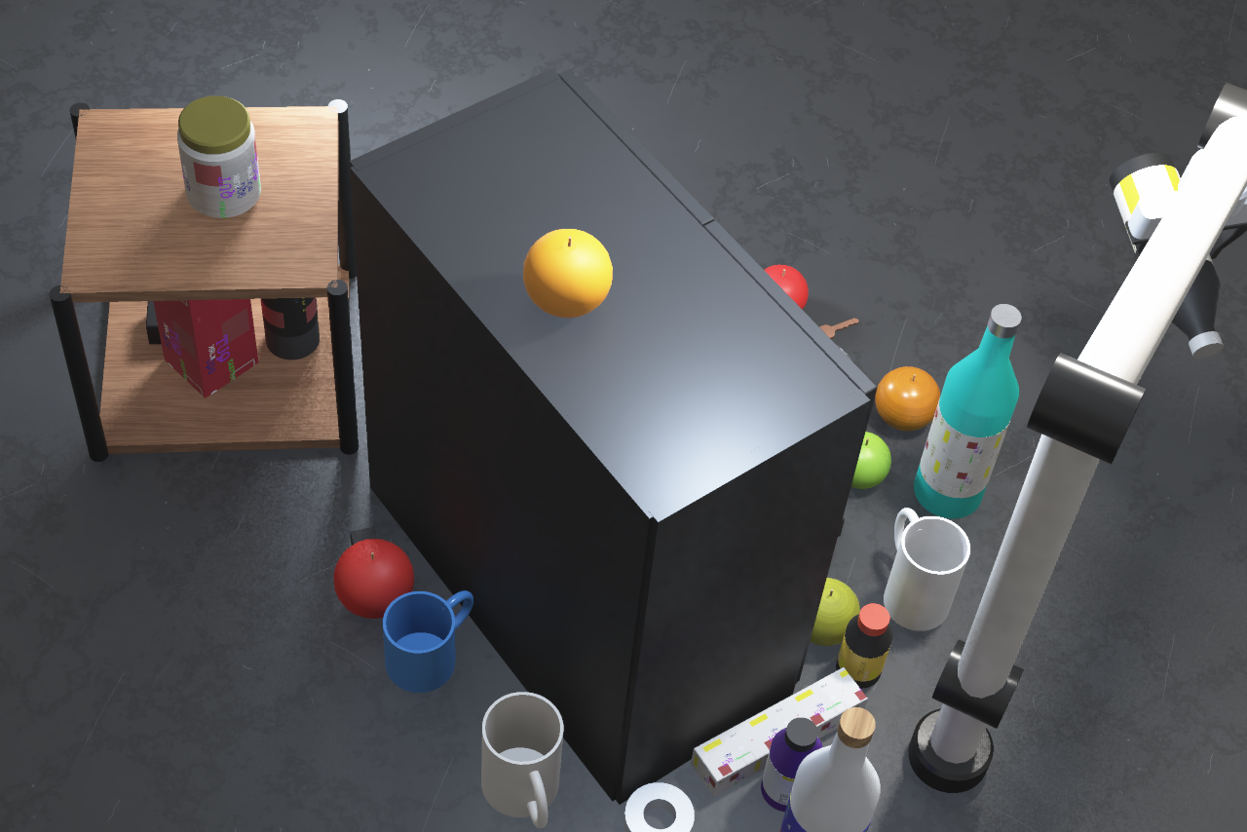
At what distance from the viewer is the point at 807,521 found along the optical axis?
1790 millimetres

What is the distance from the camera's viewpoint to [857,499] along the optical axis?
223.8cm

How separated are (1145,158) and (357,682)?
3.098 feet

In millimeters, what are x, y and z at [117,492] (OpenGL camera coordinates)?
(-538, -81, -2183)

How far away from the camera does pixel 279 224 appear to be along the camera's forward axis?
2.066m

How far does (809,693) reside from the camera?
6.728ft

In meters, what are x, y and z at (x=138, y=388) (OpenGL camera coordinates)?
(-0.531, 0.030, -2.249)

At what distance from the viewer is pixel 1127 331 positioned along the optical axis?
1.542m

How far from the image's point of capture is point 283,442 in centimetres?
222.1

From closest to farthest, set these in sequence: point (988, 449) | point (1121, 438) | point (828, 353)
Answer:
point (1121, 438)
point (828, 353)
point (988, 449)

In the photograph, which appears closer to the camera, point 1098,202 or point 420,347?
point 420,347

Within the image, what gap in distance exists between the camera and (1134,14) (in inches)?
107.84

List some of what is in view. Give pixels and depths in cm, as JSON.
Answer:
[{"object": "bottle", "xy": [970, 422], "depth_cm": 209.3}]

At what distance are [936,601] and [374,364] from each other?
619 mm

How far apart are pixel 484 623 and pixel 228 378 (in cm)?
42.1

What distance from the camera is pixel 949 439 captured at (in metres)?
2.131

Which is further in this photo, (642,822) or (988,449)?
(988,449)

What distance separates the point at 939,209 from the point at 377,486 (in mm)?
792
